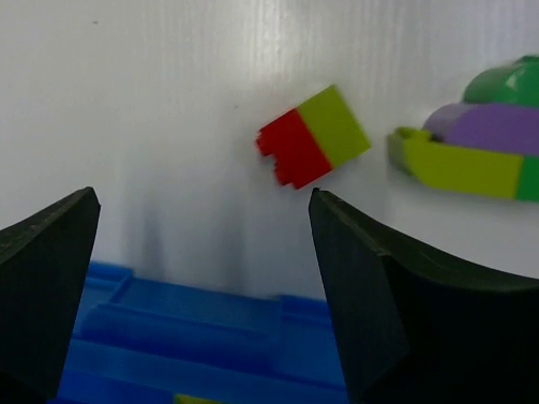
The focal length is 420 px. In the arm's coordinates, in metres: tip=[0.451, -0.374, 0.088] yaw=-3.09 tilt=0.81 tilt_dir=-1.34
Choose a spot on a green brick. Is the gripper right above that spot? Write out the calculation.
Green brick: pixel (332, 124)
Going straight down, the gripper lands at: (234, 173)
Gap right in the picture ≈ 0.047 m
Gap up in the picture ≈ 0.026 m
Picture right, in the arm's axes = (cos(yaw), sin(yaw)) = (cos(-3.09), sin(-3.09)) = (-0.999, -0.052)
Picture up, in the arm's axes = (-sin(yaw), cos(yaw)) = (0.052, -0.999)
Move = gap right × picture right + gap up × picture up = 0.047 × (-0.999, -0.052) + 0.026 × (0.052, -0.999) = (-0.046, -0.028) m
New position = tip + move = (0.451, -0.374) + (-0.046, -0.028) = (0.405, -0.402) m
Distance to move = √((-0.046)² + (-0.028)²) = 0.054 m
Lined up (within 0.02 m)? 0.054 ≥ 0.02, so no
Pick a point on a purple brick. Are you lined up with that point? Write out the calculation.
Purple brick: pixel (494, 126)
Going straight down, the gripper lands at: (234, 173)
Gap right in the picture ≈ 0.112 m
Gap up in the picture ≈ 0.024 m
Picture right, in the arm's axes = (cos(yaw), sin(yaw)) = (cos(-3.09), sin(-3.09)) = (-0.999, -0.052)
Picture up, in the arm's axes = (-sin(yaw), cos(yaw)) = (0.052, -0.999)
Move = gap right × picture right + gap up × picture up = 0.112 × (-0.999, -0.052) + 0.024 × (0.052, -0.999) = (-0.111, -0.030) m
New position = tip + move = (0.451, -0.374) + (-0.111, -0.030) = (0.340, -0.404) m
Distance to move = √((-0.111)² + (-0.030)²) = 0.115 m
Lined up (within 0.02 m)? 0.115 ≥ 0.02, so no
